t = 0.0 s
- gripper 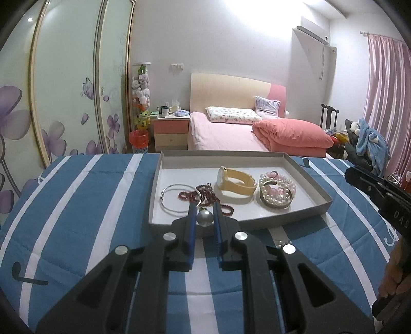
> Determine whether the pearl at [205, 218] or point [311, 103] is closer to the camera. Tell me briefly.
The pearl at [205, 218], by the look of it.
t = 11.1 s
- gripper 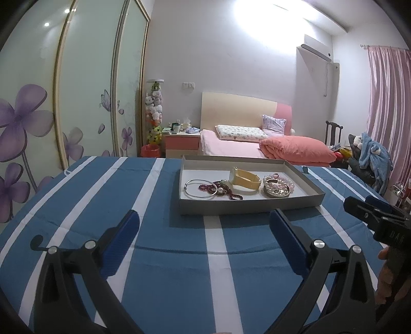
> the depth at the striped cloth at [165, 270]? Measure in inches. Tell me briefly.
The camera is 6.4 inches from the striped cloth at [165, 270].
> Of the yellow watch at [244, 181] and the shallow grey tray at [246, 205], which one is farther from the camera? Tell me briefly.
I'd go with the yellow watch.
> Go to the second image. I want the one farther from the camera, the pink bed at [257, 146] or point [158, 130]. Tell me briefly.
Probably point [158, 130].
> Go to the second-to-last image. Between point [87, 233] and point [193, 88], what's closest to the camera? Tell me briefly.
It's point [87, 233].
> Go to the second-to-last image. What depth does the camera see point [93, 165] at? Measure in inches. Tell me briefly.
About 13.2 inches from the camera.
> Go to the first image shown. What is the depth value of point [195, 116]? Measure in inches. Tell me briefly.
It's about 75.2 inches away.
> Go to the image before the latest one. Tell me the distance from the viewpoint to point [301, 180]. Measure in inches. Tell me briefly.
I'd estimate 13.0 inches.
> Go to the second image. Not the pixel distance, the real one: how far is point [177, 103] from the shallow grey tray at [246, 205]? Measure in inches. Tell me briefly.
85.2 inches
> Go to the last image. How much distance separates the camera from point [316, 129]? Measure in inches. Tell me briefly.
That's 96.1 inches.
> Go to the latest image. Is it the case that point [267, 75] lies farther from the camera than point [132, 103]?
yes
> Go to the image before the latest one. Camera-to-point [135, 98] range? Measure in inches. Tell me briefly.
69.4 inches or so.
